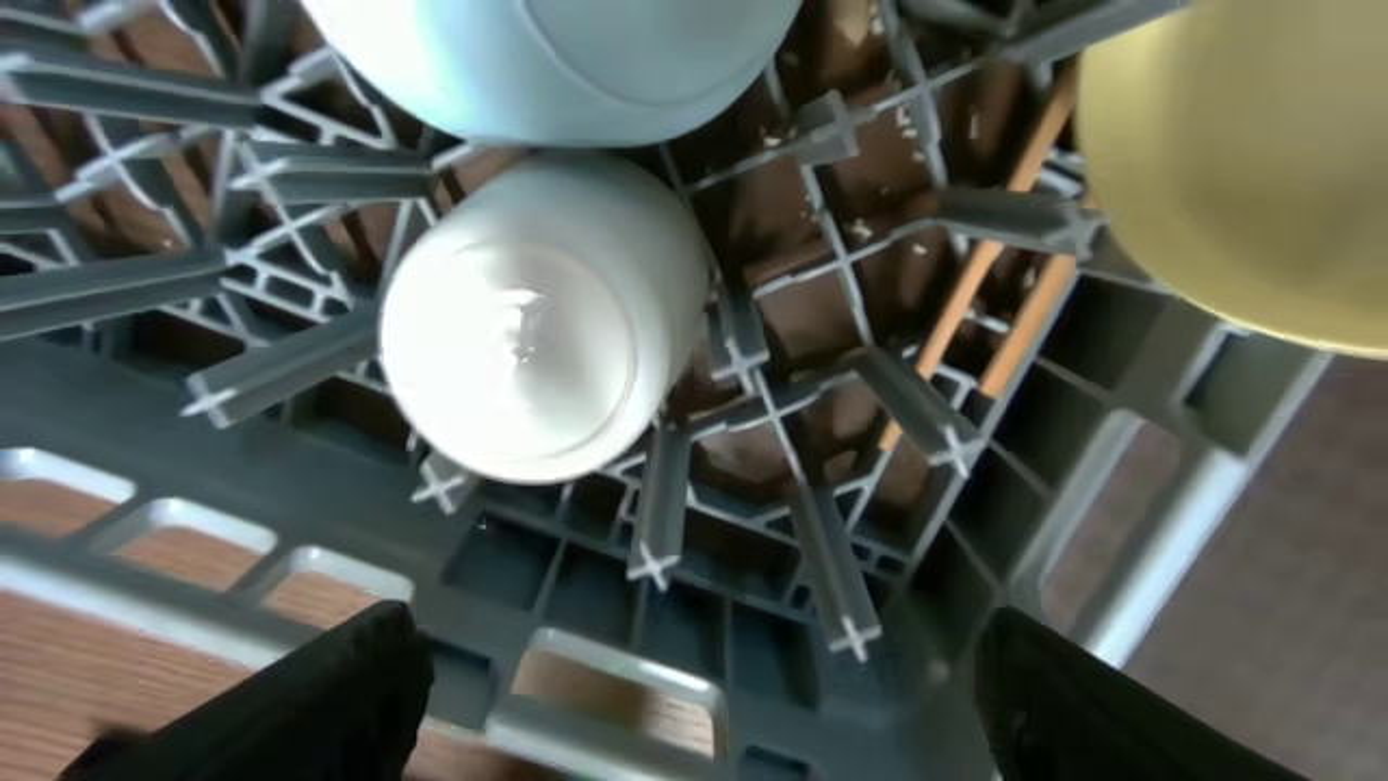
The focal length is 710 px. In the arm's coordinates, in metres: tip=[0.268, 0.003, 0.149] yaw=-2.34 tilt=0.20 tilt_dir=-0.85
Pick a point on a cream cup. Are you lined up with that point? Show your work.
Cream cup: pixel (543, 337)
Spot straight below the gripper: (690, 374)
Error right in the image: about -0.028 m
Error up in the image: about 0.032 m
Image right, in the arm's axes = (cos(yaw), sin(yaw)) = (cos(-2.34), sin(-2.34)) = (-0.696, -0.718)
Image up, in the arm's axes = (-sin(yaw), cos(yaw)) = (0.718, -0.696)
Move = error right * image right + error up * image up = -0.028 * (-0.696, -0.718) + 0.032 * (0.718, -0.696) = (0.042, -0.002) m
Target = tip + move = (0.268, 0.003) + (0.042, -0.002) = (0.310, 0.001) m
Distance to move = sqrt(0.042^2 + (-0.002)^2) = 0.042 m
Lined up (within 0.02 m)? 0.042 >= 0.02, so no
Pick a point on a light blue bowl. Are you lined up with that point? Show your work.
Light blue bowl: pixel (543, 53)
Spot straight below the gripper: (690, 374)
Error right in the image: about -0.027 m
Error up in the image: about 0.082 m
Image right, in the arm's axes = (cos(yaw), sin(yaw)) = (cos(-2.34), sin(-2.34)) = (-0.696, -0.718)
Image up, in the arm's axes = (-sin(yaw), cos(yaw)) = (0.718, -0.696)
Move = error right * image right + error up * image up = -0.027 * (-0.696, -0.718) + 0.082 * (0.718, -0.696) = (0.078, -0.038) m
Target = tip + move = (0.268, 0.003) + (0.078, -0.038) = (0.346, -0.035) m
Distance to move = sqrt(0.078^2 + (-0.038)^2) = 0.087 m
Lined up (within 0.02 m)? 0.087 >= 0.02, so no
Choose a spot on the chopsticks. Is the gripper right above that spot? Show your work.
Chopsticks: pixel (972, 278)
Spot straight below the gripper: (690, 374)
Error right in the image: about 0.089 m
Error up in the image: about 0.035 m
Image right, in the arm's axes = (cos(yaw), sin(yaw)) = (cos(-2.34), sin(-2.34)) = (-0.696, -0.718)
Image up, in the arm's axes = (-sin(yaw), cos(yaw)) = (0.718, -0.696)
Move = error right * image right + error up * image up = 0.089 * (-0.696, -0.718) + 0.035 * (0.718, -0.696) = (-0.037, -0.088) m
Target = tip + move = (0.268, 0.003) + (-0.037, -0.088) = (0.231, -0.085) m
Distance to move = sqrt((-0.037)^2 + (-0.088)^2) = 0.095 m
Lined up (within 0.02 m)? 0.095 >= 0.02, so no
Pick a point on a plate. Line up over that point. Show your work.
Plate: pixel (1256, 176)
Spot straight below the gripper: (690, 374)
Error right in the image: about 0.130 m
Error up in the image: about 0.065 m
Image right, in the arm's axes = (cos(yaw), sin(yaw)) = (cos(-2.34), sin(-2.34)) = (-0.696, -0.718)
Image up, in the arm's axes = (-sin(yaw), cos(yaw)) = (0.718, -0.696)
Move = error right * image right + error up * image up = 0.130 * (-0.696, -0.718) + 0.065 * (0.718, -0.696) = (-0.044, -0.139) m
Target = tip + move = (0.268, 0.003) + (-0.044, -0.139) = (0.224, -0.136) m
Distance to move = sqrt((-0.044)^2 + (-0.139)^2) = 0.146 m
Lined up before the move (within 0.02 m)? 0.146 >= 0.02, so no
